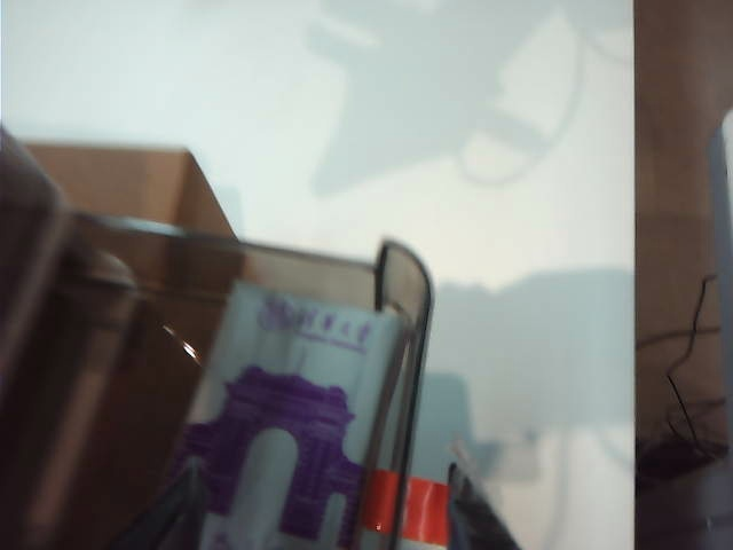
What's the range from the camera to the pack at 288,435, in meters? Its depth is about 0.133 m.
At what distance from the camera does pixel 489,390 appear, in meters? Looks like 0.265 m.
I'd like the distance from the camera to pixel 657,202. [meters] Looks like 1.209 m.
Estimate the camera's range to pixel 356,292. [meters] I'd estimate 0.155 m.
Let me know whether pixel 706,486 is farther from the camera than 1 m. Nope
depth from camera for pixel 195,62
[meters] Close to 0.360 m.
Along the viewing direction, how far away is pixel 291,181, in meters? I'd estimate 0.320 m.
depth of pixel 80,279
[meters] Its depth is about 0.169 m.
